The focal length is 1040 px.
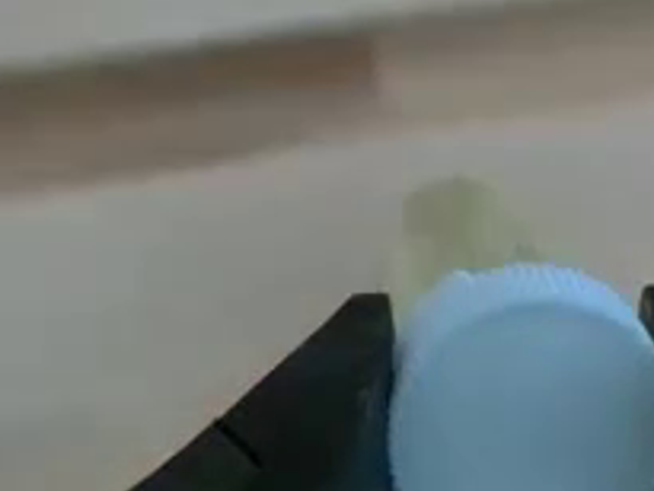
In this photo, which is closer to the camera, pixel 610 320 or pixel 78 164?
pixel 610 320

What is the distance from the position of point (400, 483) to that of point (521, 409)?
0.012 metres

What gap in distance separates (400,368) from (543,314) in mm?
13

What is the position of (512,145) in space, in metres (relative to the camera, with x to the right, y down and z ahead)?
(0.039, -0.021, 0.212)

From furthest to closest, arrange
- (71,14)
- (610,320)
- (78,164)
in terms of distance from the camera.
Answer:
(78,164), (71,14), (610,320)

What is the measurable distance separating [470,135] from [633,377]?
0.418 feet

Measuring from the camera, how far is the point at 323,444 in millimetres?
74

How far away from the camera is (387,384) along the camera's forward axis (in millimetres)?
94

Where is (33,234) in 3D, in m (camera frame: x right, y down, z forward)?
(-0.058, -0.003, 0.213)

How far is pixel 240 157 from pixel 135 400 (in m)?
0.054

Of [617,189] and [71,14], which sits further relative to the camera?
[617,189]

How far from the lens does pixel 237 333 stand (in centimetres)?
21.6

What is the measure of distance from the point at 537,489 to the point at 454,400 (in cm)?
1.1

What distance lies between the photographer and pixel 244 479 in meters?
0.069

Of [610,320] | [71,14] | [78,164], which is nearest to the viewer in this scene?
[610,320]

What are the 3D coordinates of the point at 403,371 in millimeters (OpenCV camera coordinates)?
(7, 11, 91)

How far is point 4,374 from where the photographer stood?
217 millimetres

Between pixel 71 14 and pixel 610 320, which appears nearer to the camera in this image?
pixel 610 320

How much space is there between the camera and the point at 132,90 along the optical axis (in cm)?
21.0

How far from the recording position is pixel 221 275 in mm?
215

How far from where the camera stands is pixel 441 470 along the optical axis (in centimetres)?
9.1

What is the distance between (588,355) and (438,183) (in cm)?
12.6

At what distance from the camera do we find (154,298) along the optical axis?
215 mm
